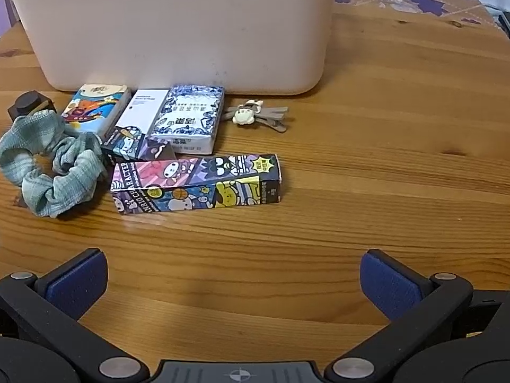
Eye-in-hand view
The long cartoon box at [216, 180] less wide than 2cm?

no

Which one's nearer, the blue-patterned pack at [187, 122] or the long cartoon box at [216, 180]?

the long cartoon box

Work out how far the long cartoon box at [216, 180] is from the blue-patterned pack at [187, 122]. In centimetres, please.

6.4cm

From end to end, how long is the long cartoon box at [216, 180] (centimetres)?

11.3cm

